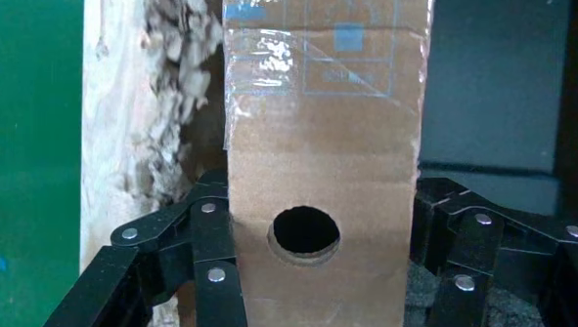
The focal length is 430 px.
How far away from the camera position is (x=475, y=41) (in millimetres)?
371

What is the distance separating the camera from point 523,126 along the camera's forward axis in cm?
37.7

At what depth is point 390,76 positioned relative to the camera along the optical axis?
11.0 cm

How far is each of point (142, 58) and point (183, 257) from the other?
0.09m

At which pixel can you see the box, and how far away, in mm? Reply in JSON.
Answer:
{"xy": [323, 102], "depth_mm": 112}

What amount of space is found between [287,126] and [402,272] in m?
0.06

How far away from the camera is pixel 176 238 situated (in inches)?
4.67

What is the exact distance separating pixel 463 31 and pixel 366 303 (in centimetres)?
31.7

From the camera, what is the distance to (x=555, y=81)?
368mm

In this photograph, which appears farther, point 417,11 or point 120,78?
point 120,78

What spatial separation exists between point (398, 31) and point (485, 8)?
31.2cm

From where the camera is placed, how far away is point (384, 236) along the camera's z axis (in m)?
0.12

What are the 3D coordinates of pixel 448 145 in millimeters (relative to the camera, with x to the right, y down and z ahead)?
(143, -16, 387)

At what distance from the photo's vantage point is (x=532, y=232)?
0.11 meters

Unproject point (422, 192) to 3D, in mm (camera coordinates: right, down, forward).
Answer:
(42, 9, 136)

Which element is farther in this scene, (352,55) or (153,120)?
(153,120)

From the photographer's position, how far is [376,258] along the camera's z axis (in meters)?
0.12

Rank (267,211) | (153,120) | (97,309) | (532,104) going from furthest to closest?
(532,104) → (153,120) → (267,211) → (97,309)
